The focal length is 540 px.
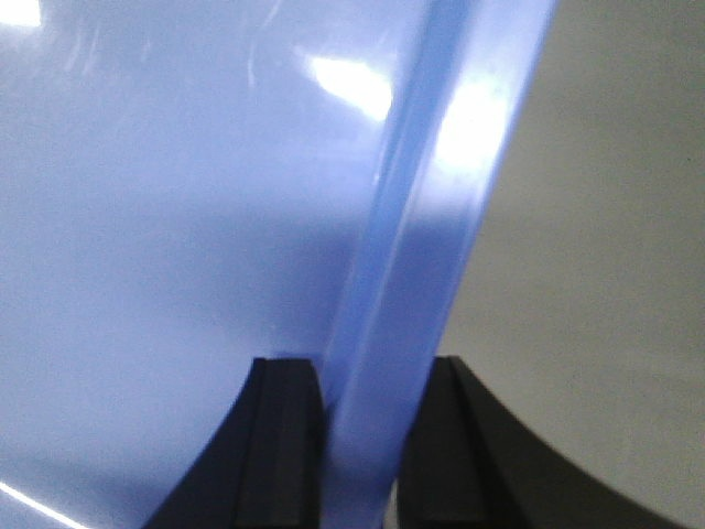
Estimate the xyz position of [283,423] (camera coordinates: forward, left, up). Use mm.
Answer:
(86, 11, -28)

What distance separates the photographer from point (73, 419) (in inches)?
5.75

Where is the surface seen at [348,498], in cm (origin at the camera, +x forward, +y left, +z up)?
(9.7, 0.1, -4.5)

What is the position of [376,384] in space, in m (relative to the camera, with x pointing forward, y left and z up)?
(0.092, -0.004, -0.023)

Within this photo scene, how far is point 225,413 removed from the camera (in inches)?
5.67

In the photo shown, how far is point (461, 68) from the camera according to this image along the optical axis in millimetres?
92

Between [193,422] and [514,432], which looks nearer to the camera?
[514,432]

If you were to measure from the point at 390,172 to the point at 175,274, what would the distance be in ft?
0.20

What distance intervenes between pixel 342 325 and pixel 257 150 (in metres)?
0.05

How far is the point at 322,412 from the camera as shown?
100mm

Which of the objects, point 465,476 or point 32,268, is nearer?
point 465,476

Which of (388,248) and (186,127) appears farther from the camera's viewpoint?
(186,127)

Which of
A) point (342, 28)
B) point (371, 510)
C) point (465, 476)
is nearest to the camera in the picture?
point (465, 476)

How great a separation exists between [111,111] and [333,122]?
0.05 m

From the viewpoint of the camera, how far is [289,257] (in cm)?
13.4

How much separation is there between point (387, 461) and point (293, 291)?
0.06 m

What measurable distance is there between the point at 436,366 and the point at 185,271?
0.07 meters

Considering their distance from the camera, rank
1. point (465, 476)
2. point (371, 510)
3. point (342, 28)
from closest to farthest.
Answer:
point (465, 476)
point (371, 510)
point (342, 28)

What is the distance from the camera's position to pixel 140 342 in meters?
0.14

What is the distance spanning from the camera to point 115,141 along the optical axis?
133 millimetres

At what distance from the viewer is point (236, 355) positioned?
0.456 feet

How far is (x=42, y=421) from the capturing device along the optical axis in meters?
0.15
